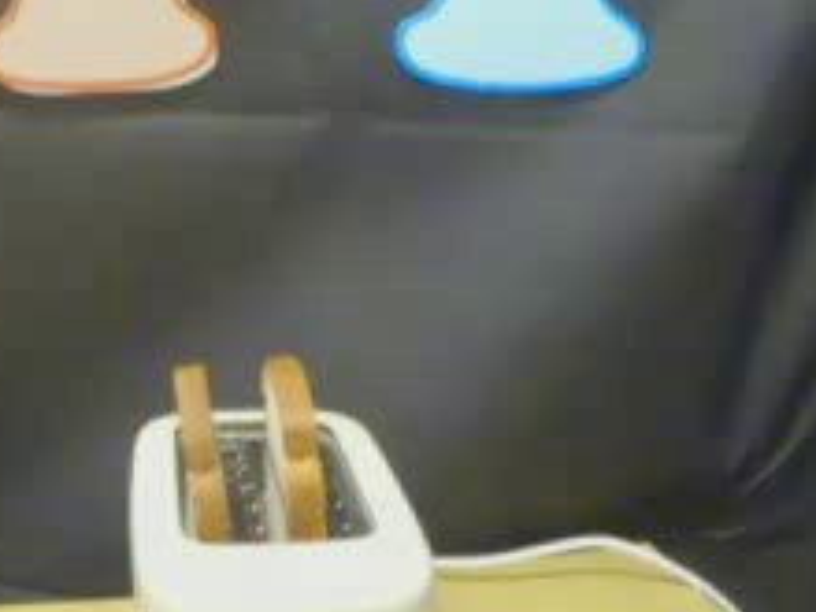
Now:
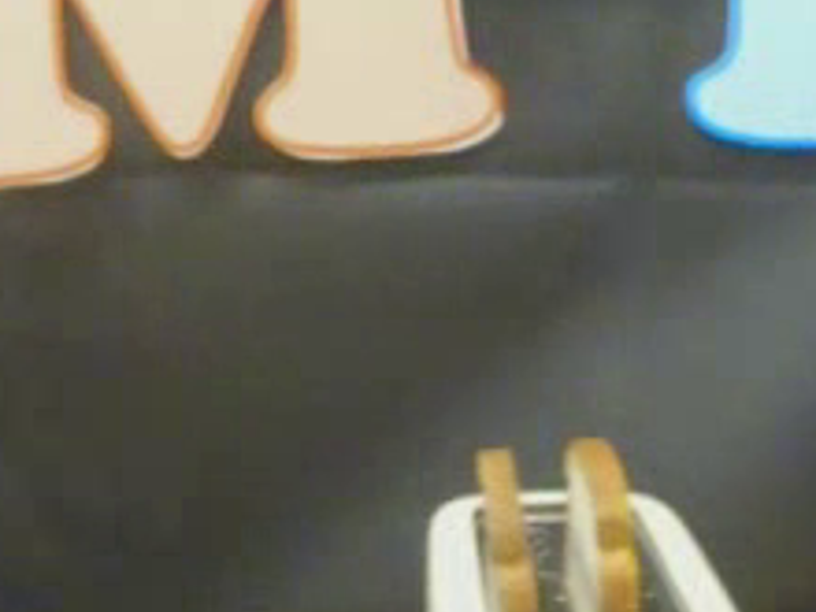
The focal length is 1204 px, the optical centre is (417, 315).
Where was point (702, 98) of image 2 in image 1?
[410, 42]
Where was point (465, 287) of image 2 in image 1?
[172, 221]
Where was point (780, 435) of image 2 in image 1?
[479, 366]
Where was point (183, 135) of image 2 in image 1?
out of view
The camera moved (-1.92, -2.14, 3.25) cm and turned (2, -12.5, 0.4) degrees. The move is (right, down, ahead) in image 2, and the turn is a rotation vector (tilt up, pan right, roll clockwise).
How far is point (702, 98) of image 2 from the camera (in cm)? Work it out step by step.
In image 1: (410, 42)
Lens distortion: too large to triangulate
Depth by eye ≈ 74.3 cm
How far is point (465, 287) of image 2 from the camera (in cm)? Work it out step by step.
In image 1: (172, 221)
Lens distortion: too large to triangulate
Depth by eye ≈ 76.9 cm
